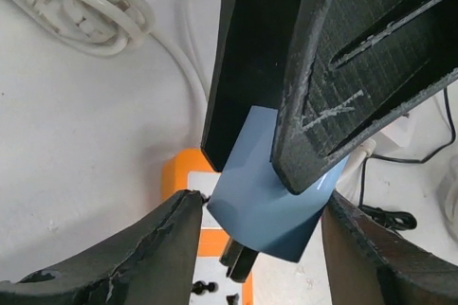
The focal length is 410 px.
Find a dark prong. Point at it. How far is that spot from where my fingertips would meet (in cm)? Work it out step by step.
Where the fingertips would meet: at (259, 201), depth ~ 14.9 cm
Dark prong: at (238, 260), depth ~ 13.0 cm
Ahead = object depth - fingertip depth = 13.0 - 14.9 = -1.9 cm
Right of the fingertips ~ -0.6 cm
Down from the fingertips ~ 1.6 cm
Distance = sqrt(ahead**2 + right**2 + down**2) = sqrt((-1.9)**2 + (-0.6)**2 + 1.6**2) = 2.6 cm
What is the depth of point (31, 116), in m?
0.24
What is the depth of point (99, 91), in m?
0.26
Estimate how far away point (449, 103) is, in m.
0.42
